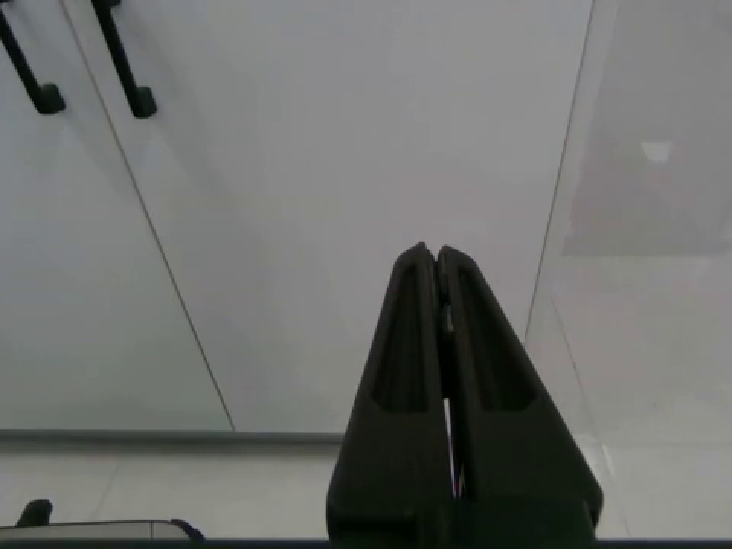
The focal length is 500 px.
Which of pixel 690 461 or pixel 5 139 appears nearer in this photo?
pixel 5 139

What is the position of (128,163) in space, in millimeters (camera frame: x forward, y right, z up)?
(440, -203, 96)

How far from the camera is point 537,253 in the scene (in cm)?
46.2

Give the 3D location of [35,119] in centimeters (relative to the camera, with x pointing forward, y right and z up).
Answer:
(42.4, -27.1, 12.8)

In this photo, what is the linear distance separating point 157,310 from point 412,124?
1.176ft

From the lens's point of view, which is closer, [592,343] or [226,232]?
[226,232]

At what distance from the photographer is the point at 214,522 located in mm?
730

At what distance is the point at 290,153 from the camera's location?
0.414 meters

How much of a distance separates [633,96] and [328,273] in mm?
784

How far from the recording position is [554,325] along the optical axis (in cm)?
93.6

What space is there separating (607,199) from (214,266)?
35.98 inches

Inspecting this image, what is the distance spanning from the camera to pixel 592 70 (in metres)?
0.347

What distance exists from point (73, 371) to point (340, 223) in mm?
447

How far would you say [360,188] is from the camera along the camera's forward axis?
0.430 m

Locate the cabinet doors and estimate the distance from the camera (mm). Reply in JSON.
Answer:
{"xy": [296, 199], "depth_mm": 443}

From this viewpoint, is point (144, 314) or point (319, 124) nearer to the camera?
point (319, 124)

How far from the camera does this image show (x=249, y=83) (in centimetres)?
38.0

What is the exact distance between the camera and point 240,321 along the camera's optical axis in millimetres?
558
